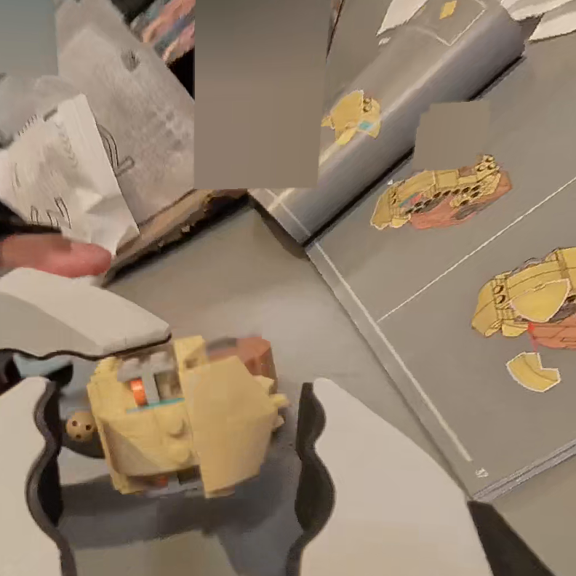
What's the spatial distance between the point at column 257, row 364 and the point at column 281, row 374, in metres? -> 0.091 m.
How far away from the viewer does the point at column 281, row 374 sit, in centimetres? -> 27.4 cm.
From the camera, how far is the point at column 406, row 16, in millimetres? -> 444 mm.
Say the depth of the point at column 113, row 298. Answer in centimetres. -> 18.5 cm.
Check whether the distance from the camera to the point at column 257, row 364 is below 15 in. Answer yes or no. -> Yes.
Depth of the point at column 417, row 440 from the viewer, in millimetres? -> 208 mm.
